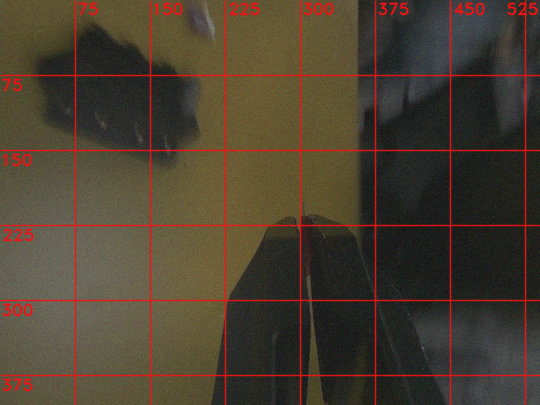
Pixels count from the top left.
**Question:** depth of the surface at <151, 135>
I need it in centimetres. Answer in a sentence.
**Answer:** The camera's distance to the surface at <151, 135> comes out to 16.3 cm.

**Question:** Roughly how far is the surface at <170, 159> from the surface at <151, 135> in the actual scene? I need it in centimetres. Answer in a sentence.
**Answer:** The distance of the surface at <170, 159> from the surface at <151, 135> is about 1.5 cm.

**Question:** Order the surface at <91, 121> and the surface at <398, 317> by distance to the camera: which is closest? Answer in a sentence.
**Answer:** Between the surface at <91, 121> and the surface at <398, 317>, the lens is nearest to the surface at <398, 317>.

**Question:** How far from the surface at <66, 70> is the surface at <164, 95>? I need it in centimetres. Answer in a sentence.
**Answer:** The vector from the surface at <164, 95> to the surface at <66, 70> has a length of 4.2 cm.

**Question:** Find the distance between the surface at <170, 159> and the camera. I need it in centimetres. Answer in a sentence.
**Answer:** The surface at <170, 159> sits 17.2 cm from the camera.

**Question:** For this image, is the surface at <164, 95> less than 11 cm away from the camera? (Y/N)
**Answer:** N

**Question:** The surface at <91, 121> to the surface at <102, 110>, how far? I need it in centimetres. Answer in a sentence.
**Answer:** Between the surface at <91, 121> and the surface at <102, 110>, the distance is 0.7 cm.

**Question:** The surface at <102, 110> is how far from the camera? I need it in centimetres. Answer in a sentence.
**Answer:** The camera sees the surface at <102, 110> at a depth of 15.0 cm.

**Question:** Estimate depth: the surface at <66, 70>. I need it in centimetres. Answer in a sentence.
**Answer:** The distance between the lens and the surface at <66, 70> is 14.3 cm.

